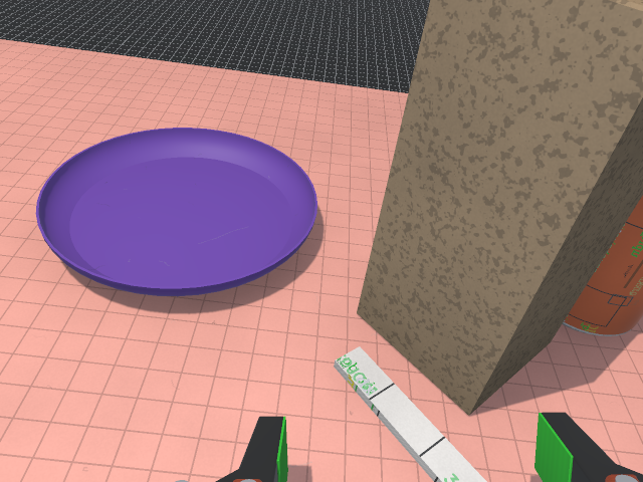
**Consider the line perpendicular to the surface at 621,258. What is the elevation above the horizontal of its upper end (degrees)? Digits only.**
0

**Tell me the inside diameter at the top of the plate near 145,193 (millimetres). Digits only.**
128

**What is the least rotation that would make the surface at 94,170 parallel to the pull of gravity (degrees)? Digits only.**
51

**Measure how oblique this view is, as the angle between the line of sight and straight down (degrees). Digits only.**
50

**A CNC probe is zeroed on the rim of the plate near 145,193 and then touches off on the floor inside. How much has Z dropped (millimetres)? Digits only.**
13

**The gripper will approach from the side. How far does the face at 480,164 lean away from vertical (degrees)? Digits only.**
0

